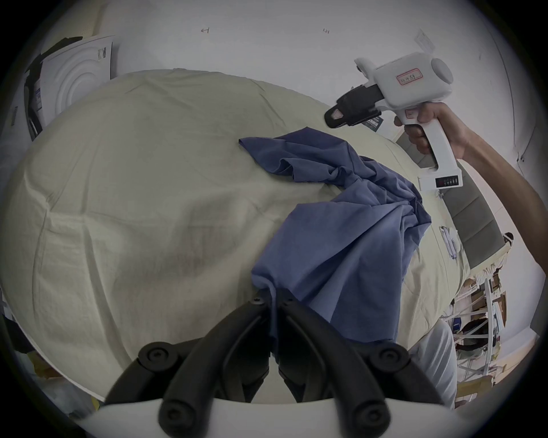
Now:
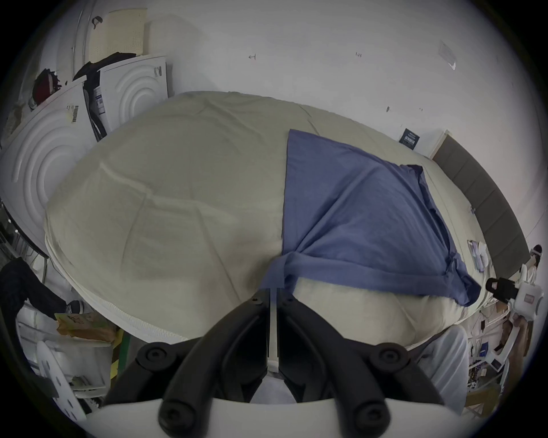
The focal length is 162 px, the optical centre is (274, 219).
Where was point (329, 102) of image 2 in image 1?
[287, 79]
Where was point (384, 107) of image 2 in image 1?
[347, 87]
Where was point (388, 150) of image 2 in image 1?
[352, 130]
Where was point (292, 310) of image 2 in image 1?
on the gripper
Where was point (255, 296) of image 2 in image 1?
on the gripper
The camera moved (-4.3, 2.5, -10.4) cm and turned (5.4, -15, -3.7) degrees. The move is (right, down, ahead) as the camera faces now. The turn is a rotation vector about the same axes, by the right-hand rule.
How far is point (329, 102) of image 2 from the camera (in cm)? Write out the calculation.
In image 1: (287, 79)
Lens distortion: too large to triangulate
Depth ≈ 85.9 cm
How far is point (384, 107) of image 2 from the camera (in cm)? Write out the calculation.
In image 1: (347, 87)
Lens distortion: too large to triangulate
Depth ≈ 78.6 cm
